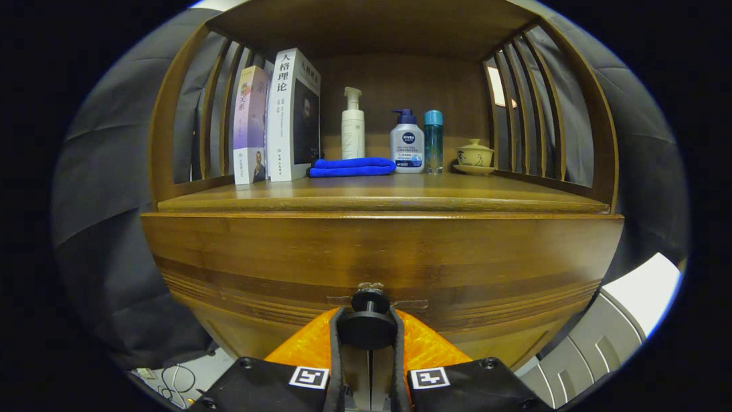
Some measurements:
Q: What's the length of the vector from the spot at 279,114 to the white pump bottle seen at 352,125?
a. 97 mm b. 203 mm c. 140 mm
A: c
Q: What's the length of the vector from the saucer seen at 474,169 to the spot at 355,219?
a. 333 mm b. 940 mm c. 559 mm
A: a
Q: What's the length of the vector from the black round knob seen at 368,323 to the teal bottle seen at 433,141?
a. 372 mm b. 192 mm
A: a
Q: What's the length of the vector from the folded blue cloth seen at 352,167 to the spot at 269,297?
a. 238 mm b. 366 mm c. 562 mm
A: a
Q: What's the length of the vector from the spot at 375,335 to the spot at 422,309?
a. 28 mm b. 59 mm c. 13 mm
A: b
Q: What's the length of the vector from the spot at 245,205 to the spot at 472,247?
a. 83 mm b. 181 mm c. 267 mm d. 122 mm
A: b
